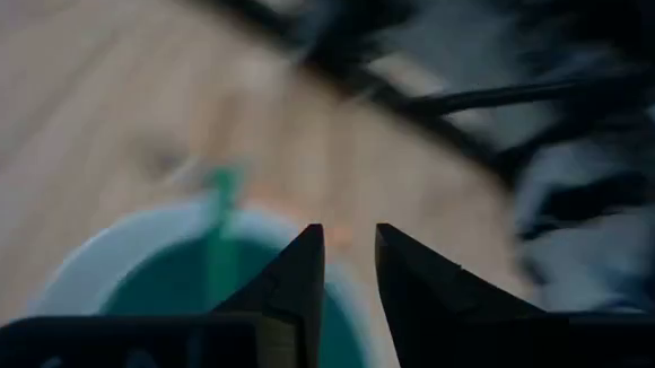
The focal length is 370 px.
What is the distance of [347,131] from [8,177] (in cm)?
34.6

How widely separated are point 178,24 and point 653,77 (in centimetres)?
61.6

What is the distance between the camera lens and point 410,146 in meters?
0.552

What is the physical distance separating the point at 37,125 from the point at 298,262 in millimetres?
276

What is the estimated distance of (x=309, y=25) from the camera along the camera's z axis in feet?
1.625

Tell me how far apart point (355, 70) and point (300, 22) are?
3.97 inches

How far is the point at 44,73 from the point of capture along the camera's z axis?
28.0 centimetres

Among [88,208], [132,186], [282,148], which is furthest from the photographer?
[282,148]

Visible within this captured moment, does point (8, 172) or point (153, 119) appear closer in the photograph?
point (8, 172)

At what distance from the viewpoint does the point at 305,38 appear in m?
0.498

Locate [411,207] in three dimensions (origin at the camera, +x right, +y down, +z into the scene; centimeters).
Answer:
(10.6, 2.9, 46.7)

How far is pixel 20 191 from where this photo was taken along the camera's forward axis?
227 mm

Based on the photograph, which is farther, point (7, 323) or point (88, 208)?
point (88, 208)

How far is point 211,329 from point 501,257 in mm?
567

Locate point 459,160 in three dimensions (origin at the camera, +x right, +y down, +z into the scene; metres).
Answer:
(0.222, -0.039, 0.623)

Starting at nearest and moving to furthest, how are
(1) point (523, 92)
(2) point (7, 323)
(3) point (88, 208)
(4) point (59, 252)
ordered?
(2) point (7, 323) < (4) point (59, 252) < (3) point (88, 208) < (1) point (523, 92)

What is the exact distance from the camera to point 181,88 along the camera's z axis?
35.3cm

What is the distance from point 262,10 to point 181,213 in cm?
34.9

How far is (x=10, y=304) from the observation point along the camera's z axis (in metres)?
0.196

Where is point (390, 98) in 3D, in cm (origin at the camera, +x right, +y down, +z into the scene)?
(9.5, -12.9, 55.6)

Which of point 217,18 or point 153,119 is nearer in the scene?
point 153,119

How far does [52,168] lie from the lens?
0.246 meters

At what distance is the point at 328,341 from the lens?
0.231 metres
